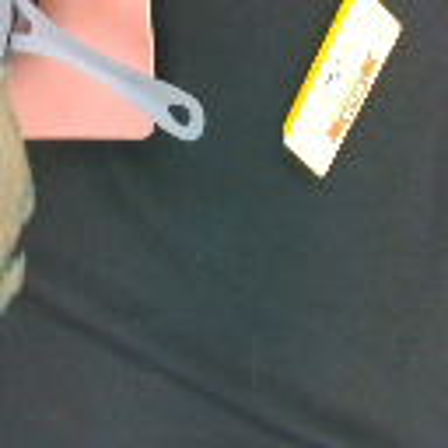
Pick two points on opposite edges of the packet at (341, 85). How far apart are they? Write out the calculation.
Real size ≈ 3.7 cm
Edge pixels: (314, 71), (367, 99)
Apparent size = sqrt((367 - 314)^2 + (99 - 71)^2) = 60 px
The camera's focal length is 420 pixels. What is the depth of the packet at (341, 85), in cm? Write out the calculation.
Depth = focal length * real size / apparent size = 420 * 3.7 / 60 = 25.9 cm
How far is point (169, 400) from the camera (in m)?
0.359
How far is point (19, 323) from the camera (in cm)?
33.2
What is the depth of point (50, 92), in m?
0.254
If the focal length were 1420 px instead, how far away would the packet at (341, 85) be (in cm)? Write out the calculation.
Depth = focal length * real size / apparent size = 1420 * 3.7 / 60 = 87.6 cm
